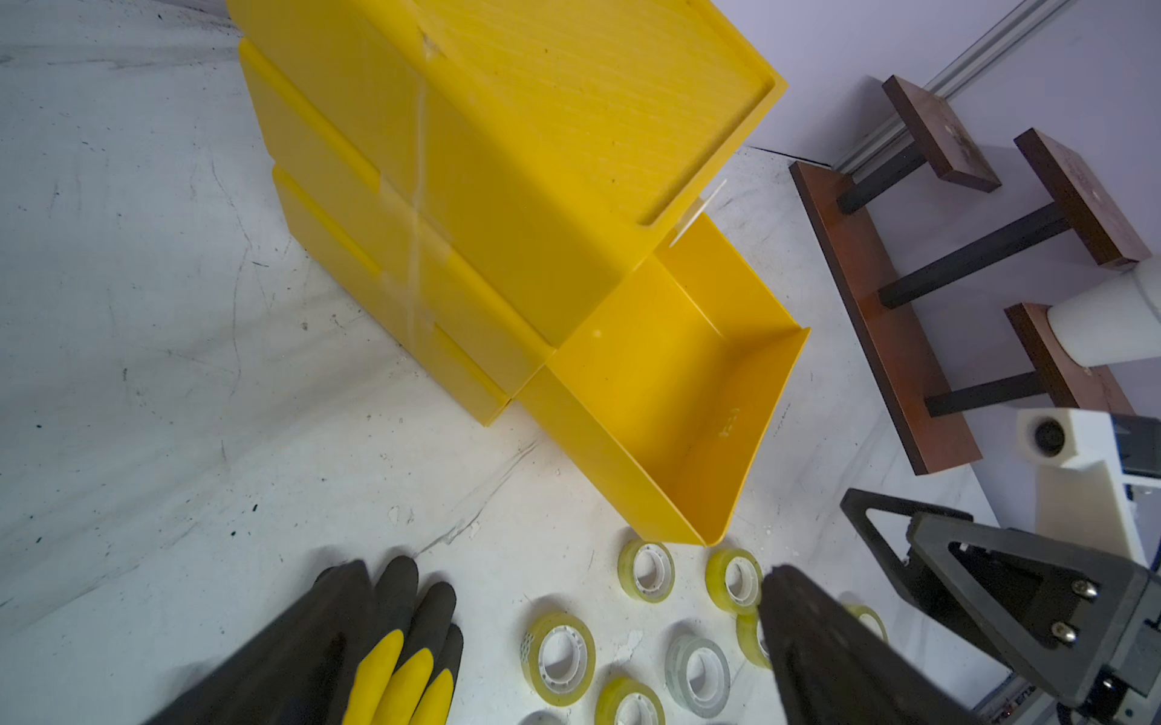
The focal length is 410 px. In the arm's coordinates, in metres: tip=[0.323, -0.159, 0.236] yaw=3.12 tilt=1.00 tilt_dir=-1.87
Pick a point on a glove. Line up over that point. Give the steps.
Glove: pixel (409, 670)
Where the gripper would land: (444, 584)
Gap right in the picture ≈ -0.016 m
Gap up in the picture ≈ -0.040 m
Picture right, in the arm's axes = (cos(yaw), sin(yaw)) = (cos(3.12), sin(3.12)) = (-1.000, 0.022)
Picture up, in the arm's axes = (-sin(yaw), cos(yaw)) = (-0.022, -1.000)
Move = gap right * picture right + gap up * picture up = -0.016 * (-1.000, 0.022) + (-0.040) * (-0.022, -1.000) = (0.017, 0.040) m
Target = tip + move = (0.323, -0.159) + (0.017, 0.040) = (0.340, -0.119) m
Length of the move = sqrt(0.017^2 + 0.040^2) = 0.043 m
Already lined up (within 0.02 m)? 0.043 >= 0.02, so no
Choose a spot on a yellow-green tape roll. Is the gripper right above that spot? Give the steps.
Yellow-green tape roll: pixel (558, 653)
Where the gripper would land: (444, 584)
Gap right in the picture ≈ 0.085 m
Gap up in the picture ≈ -0.041 m
Picture right, in the arm's axes = (cos(yaw), sin(yaw)) = (cos(3.12), sin(3.12)) = (-1.000, 0.022)
Picture up, in the arm's axes = (-sin(yaw), cos(yaw)) = (-0.022, -1.000)
Move = gap right * picture right + gap up * picture up = 0.085 * (-1.000, 0.022) + (-0.041) * (-0.022, -1.000) = (-0.084, 0.043) m
Target = tip + move = (0.323, -0.159) + (-0.084, 0.043) = (0.239, -0.116) m
Length of the move = sqrt((-0.084)^2 + 0.043^2) = 0.094 m
Lined up (within 0.02 m)? 0.094 >= 0.02, so no
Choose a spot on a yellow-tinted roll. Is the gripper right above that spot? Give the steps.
Yellow-tinted roll: pixel (731, 570)
Where the gripper would land: (444, 584)
Gap right in the picture ≈ 0.249 m
Gap up in the picture ≈ 0.008 m
Picture right, in the arm's axes = (cos(yaw), sin(yaw)) = (cos(3.12), sin(3.12)) = (-1.000, 0.022)
Picture up, in the arm's axes = (-sin(yaw), cos(yaw)) = (-0.022, -1.000)
Move = gap right * picture right + gap up * picture up = 0.249 * (-1.000, 0.022) + 0.008 * (-0.022, -1.000) = (-0.249, -0.003) m
Target = tip + move = (0.323, -0.159) + (-0.249, -0.003) = (0.074, -0.162) m
Length of the move = sqrt((-0.249)^2 + (-0.003)^2) = 0.249 m
Lined up (within 0.02 m)? 0.249 >= 0.02, so no
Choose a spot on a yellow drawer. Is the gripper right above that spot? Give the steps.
Yellow drawer: pixel (320, 159)
Where the gripper would land: (444, 584)
Gap right in the picture ≈ -0.101 m
Gap up in the picture ≈ 0.172 m
Picture right, in the arm's axes = (cos(yaw), sin(yaw)) = (cos(3.12), sin(3.12)) = (-1.000, 0.022)
Picture up, in the arm's axes = (-sin(yaw), cos(yaw)) = (-0.022, -1.000)
Move = gap right * picture right + gap up * picture up = -0.101 * (-1.000, 0.022) + 0.172 * (-0.022, -1.000) = (0.097, -0.174) m
Target = tip + move = (0.323, -0.159) + (0.097, -0.174) = (0.420, -0.333) m
Length of the move = sqrt(0.097^2 + (-0.174)^2) = 0.199 m
Lined up (within 0.02 m)? 0.199 >= 0.02, so no
